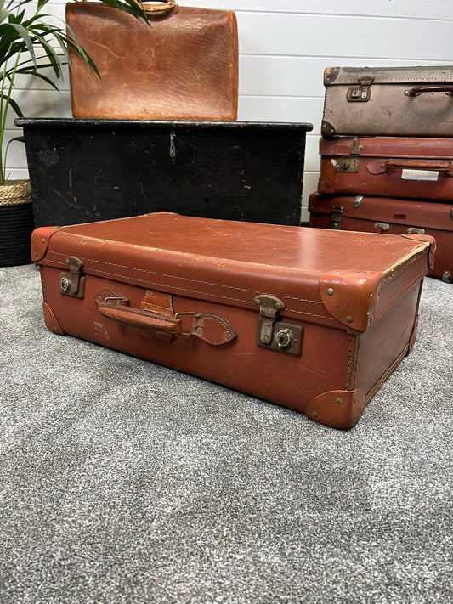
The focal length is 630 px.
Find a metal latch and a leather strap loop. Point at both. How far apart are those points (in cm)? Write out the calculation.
Metal latch: pixel (276, 328), depth ≈ 99.1 cm
Leather strap loop: pixel (168, 324), depth ≈ 106.2 cm
Gap across the image ≈ 17.6 cm
Depth gap = 106.2 - 99.1 = 7.1 cm
Straight-line distance = sqrt(gap across the image^2 + depth gap^2) = sqrt(17.6^2 + 7.1^2) = 19.0 cm
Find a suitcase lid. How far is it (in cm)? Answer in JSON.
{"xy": [249, 263], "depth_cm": 101.6}
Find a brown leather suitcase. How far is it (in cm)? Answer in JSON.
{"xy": [242, 304], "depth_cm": 101.3}
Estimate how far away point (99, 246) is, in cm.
117.4
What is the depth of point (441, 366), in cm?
118.7
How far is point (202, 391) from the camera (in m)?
1.08
